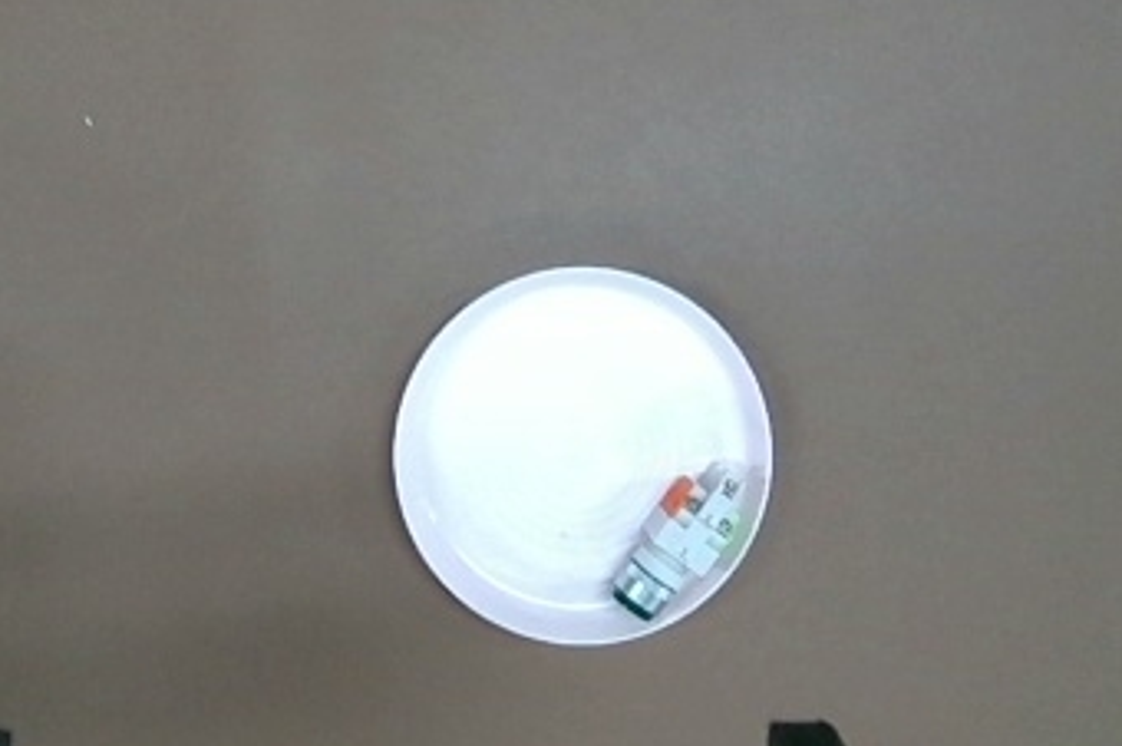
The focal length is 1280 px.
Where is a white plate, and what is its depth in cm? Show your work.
Pixel: (582, 387)
Opposite edges: (394, 457), (770, 457)
Span in the image = 770 - 394 = 376 px
Actual span ~ 18.5 cm
Distance from the camera = focal length * actual span / span in the image = 1280 * 18.5 / 376 = 63.0 cm
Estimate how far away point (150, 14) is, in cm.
64.4
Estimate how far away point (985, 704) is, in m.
0.639
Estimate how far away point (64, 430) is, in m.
0.642
